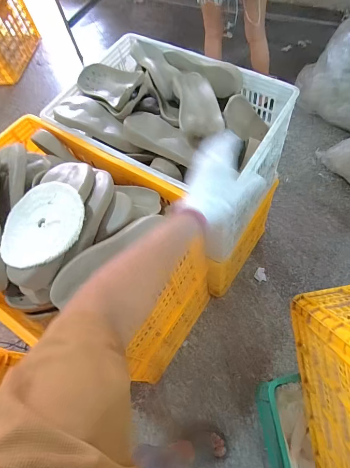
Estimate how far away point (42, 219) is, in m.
0.606
